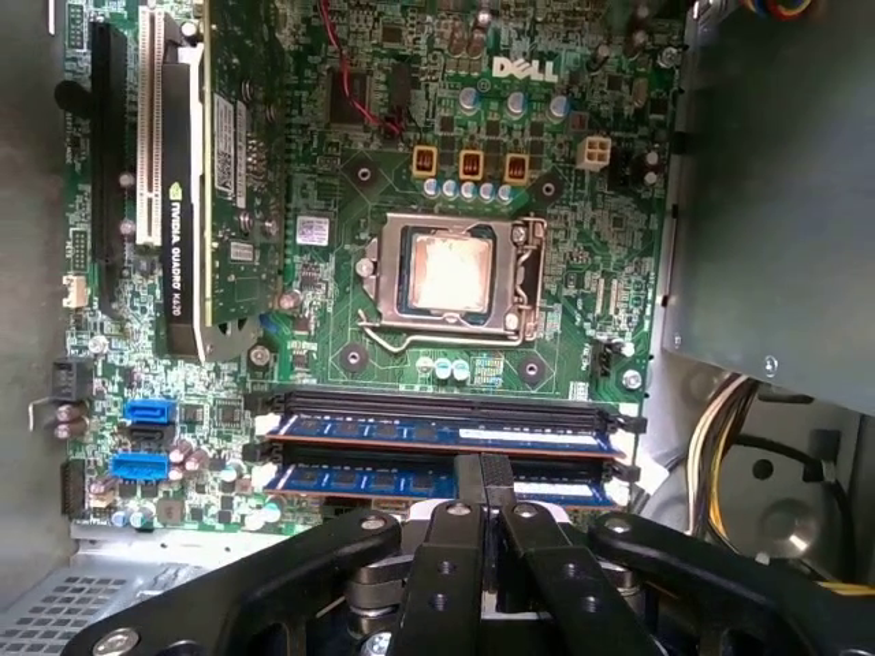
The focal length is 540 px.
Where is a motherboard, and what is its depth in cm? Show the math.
Pixel: (372, 215)
Edges: (65, 255), (656, 272)
Size in the image = sqrt((656 - 65)**2 + (272 - 255)**2) = 591 px
Actual size ~ 24.4 cm
Depth = focal length * actual size / size in the image = 540 * 24.4 / 591 = 22.3 cm
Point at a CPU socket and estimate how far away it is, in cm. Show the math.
Pixel: (439, 274)
Edges: (362, 281), (540, 287)
Size in the image = sqrt((540 - 362)**2 + (287 - 281)**2) = 178 px
Actual size ~ 7.3 cm
Depth = focal length * actual size / size in the image = 540 * 7.3 / 178 = 22.1 cm
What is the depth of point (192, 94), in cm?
14.5
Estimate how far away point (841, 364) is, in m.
0.136
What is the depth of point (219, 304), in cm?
15.7
